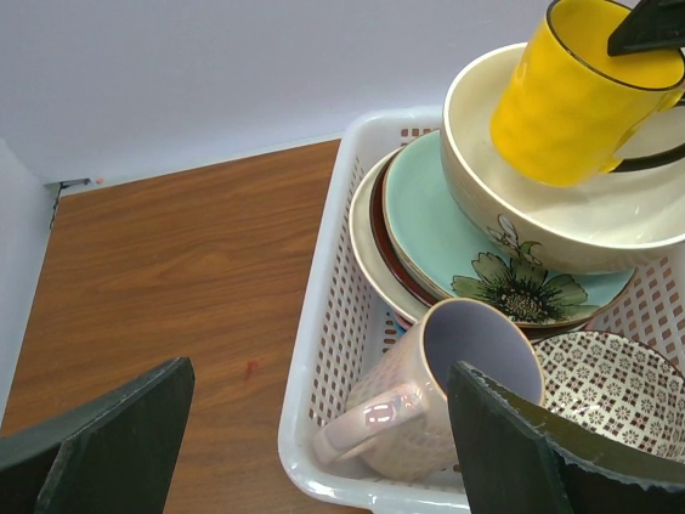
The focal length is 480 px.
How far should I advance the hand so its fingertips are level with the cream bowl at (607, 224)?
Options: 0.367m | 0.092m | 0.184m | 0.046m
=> 0.184m
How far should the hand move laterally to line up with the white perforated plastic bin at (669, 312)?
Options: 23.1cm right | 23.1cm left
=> 23.1cm right
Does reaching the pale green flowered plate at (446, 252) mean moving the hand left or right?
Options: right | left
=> right
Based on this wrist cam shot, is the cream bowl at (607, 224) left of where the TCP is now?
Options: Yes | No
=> No
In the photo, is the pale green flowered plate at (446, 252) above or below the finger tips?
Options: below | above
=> above
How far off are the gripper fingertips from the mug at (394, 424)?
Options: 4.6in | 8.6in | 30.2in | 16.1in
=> 4.6in
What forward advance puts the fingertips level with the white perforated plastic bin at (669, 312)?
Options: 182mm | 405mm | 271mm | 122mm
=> 122mm
